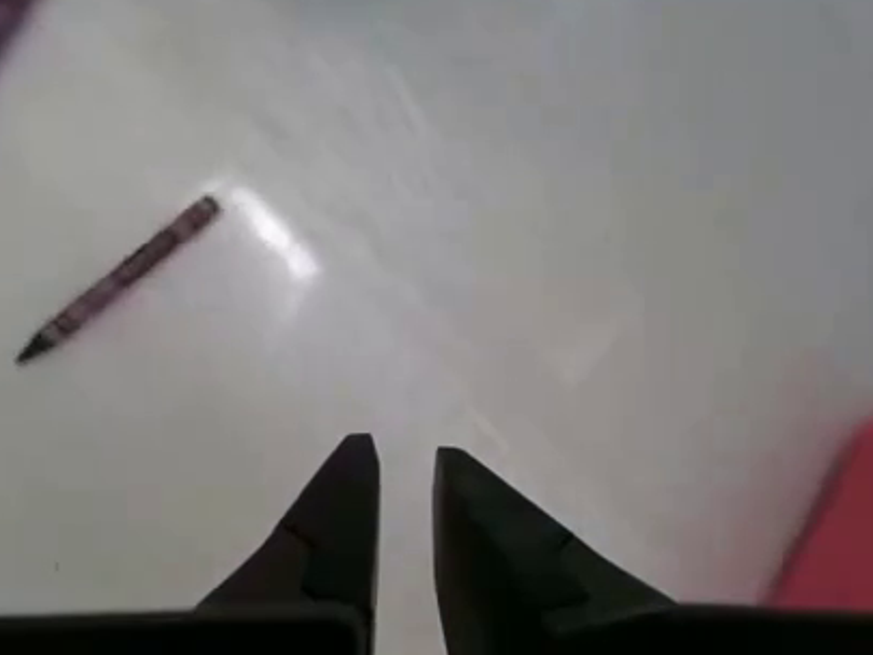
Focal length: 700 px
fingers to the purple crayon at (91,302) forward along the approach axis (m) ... 0.151
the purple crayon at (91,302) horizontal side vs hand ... left
